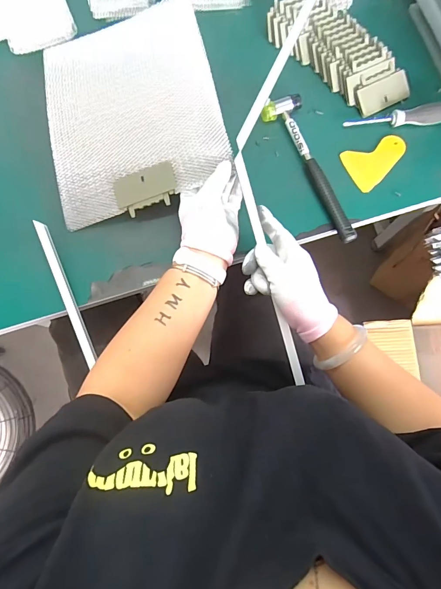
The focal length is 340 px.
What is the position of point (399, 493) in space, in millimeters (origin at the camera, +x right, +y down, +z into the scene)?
(124, 137, 238)

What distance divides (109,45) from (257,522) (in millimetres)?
650

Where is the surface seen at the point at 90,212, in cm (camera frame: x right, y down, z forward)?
(-18.3, -11.6, 48.5)

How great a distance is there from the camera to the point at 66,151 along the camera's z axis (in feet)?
1.636

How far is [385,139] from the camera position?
1.743ft

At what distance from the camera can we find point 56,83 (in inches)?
20.87

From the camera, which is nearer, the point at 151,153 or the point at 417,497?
the point at 417,497

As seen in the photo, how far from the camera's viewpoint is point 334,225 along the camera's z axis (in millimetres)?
495

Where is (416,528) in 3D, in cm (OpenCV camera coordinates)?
(12.3, 14.6, 21.6)

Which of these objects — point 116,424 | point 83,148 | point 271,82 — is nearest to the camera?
point 116,424

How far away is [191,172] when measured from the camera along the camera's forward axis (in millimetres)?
458

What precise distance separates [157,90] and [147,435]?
1.519 ft

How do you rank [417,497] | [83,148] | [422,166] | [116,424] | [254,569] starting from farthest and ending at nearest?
1. [422,166]
2. [83,148]
3. [116,424]
4. [417,497]
5. [254,569]

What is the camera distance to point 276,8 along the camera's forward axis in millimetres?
532

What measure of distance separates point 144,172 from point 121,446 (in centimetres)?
34.5

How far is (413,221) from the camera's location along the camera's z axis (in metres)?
1.072

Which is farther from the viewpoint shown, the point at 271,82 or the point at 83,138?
the point at 83,138

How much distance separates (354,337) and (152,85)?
17.72 inches

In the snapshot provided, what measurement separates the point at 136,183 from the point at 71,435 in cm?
31.9

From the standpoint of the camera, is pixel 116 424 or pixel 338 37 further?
pixel 338 37

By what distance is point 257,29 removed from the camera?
1.880 feet

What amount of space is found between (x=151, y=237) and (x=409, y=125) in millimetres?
441

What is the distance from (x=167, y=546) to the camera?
196mm
